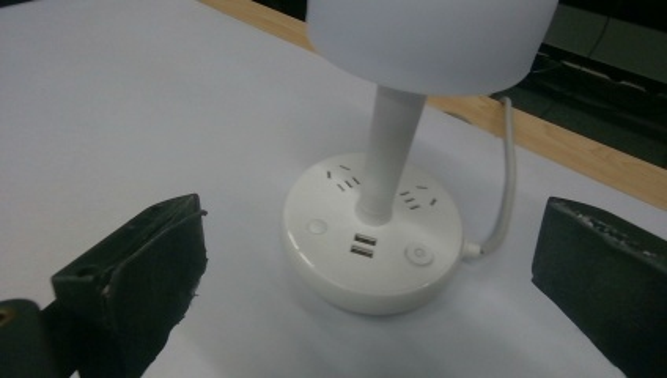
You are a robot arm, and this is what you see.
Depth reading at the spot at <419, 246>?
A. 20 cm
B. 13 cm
A.
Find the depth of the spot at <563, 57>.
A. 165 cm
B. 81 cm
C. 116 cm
A.
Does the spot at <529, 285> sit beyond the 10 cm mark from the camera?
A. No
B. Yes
B.
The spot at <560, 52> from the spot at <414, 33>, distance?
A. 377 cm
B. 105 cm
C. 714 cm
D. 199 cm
D.
